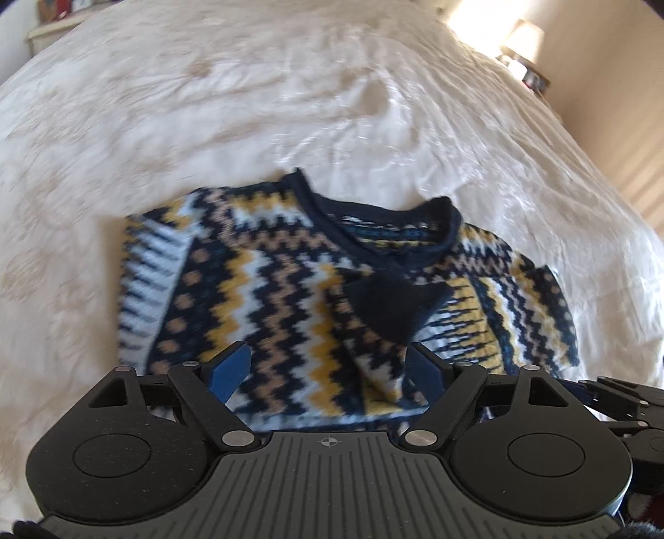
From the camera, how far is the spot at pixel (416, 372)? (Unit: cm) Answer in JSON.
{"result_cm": 12.7}

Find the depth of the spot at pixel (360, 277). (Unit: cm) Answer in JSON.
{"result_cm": 24.9}

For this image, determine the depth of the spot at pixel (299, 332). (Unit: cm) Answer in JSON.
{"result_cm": 21.5}

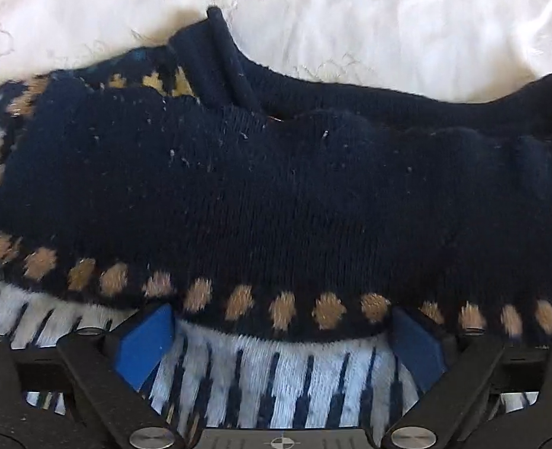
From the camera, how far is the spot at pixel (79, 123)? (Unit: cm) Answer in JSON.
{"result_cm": 15.1}

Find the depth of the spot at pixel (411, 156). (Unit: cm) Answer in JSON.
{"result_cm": 15.5}

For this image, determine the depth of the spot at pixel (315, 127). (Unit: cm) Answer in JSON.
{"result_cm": 15.7}

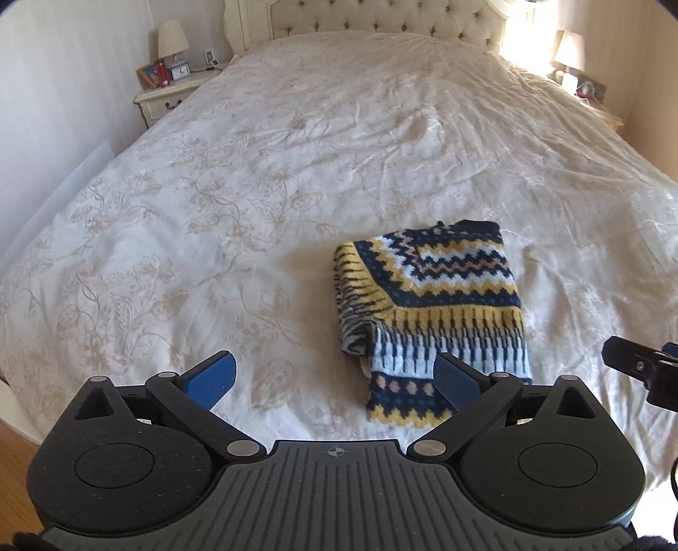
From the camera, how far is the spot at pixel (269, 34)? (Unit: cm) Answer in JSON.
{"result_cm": 132.7}

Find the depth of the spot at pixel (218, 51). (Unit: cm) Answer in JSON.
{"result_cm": 144.0}

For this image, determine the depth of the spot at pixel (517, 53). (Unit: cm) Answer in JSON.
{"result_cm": 122.1}

